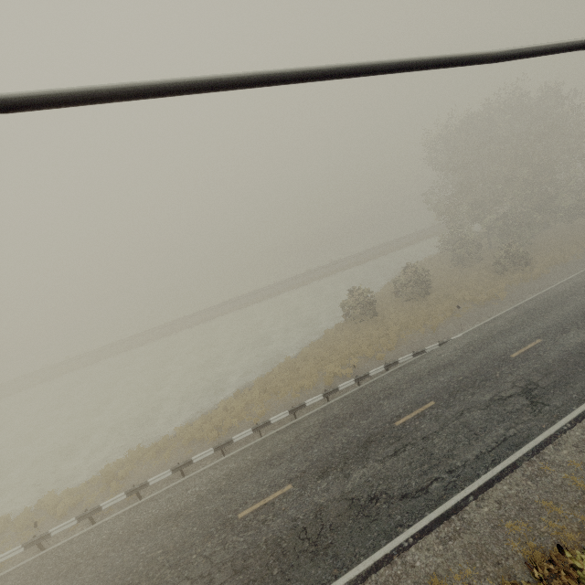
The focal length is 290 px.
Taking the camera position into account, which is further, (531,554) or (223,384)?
(223,384)

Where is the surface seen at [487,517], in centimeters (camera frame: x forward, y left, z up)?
(893, -596, -688)

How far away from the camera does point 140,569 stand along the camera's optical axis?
10281 mm

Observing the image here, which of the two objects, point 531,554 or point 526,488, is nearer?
point 531,554

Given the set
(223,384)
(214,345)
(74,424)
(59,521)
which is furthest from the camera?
(214,345)

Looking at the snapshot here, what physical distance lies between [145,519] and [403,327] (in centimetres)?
1903

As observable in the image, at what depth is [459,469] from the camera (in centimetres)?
1039

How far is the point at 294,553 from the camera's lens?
9.35m

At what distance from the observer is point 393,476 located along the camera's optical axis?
10.8 m

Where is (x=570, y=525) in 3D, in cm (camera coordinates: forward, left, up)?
(818, -778, -651)

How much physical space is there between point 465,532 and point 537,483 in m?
2.97

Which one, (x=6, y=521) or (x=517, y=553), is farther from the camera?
(x=6, y=521)

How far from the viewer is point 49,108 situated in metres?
1.28

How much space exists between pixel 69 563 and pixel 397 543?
40.7ft

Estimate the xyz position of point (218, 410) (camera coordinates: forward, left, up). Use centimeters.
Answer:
(1822, 458, -737)

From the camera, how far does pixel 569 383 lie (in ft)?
40.9

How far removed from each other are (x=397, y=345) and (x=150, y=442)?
17.1 meters

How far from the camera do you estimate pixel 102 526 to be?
1260 cm

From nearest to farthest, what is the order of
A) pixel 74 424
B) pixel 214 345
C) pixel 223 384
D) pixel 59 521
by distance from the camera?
pixel 59 521 → pixel 223 384 → pixel 74 424 → pixel 214 345

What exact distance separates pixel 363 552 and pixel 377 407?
6349mm
